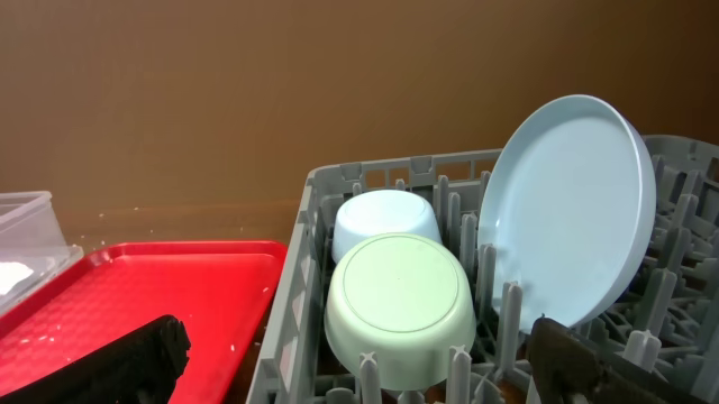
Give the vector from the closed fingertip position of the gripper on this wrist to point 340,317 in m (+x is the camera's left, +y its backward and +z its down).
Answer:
(0.010, -0.151, 0.044)

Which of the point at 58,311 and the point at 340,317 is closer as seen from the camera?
the point at 340,317

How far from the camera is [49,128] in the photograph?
2.079 feet

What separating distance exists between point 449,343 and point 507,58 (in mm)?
451

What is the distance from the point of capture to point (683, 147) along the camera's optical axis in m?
0.464

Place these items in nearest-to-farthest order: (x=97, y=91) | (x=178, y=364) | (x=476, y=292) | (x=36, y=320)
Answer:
(x=178, y=364)
(x=476, y=292)
(x=36, y=320)
(x=97, y=91)

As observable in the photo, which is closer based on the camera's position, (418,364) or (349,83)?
(418,364)

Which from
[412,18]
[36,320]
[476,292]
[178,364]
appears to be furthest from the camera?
[412,18]

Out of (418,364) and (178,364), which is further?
(418,364)

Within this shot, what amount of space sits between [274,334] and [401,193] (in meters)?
0.221

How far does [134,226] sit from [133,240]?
0.058m

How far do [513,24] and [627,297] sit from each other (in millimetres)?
383

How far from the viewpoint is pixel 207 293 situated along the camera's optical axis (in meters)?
0.421

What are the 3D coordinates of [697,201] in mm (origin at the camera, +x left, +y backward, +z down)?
(-389, -412, 1)

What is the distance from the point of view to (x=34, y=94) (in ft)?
2.002

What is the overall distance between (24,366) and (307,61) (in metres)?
0.489

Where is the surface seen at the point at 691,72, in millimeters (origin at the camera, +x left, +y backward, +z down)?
(-479, -516, -184)

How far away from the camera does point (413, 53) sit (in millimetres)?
537

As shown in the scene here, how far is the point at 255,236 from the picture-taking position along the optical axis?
539mm

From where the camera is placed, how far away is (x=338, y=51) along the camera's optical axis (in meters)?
0.543

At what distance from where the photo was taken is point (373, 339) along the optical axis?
230mm

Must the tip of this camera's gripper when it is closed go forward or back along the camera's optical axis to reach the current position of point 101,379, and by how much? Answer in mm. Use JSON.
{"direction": "back", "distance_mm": 30}

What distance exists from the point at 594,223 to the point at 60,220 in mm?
819

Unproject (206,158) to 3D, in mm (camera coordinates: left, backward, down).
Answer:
(261, -633, -73)

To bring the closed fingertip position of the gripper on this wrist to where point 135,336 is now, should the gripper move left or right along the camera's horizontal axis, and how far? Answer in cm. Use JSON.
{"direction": "left", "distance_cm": 4.7}

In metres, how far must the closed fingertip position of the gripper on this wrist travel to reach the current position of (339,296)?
0.163

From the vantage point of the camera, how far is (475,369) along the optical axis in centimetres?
28.3
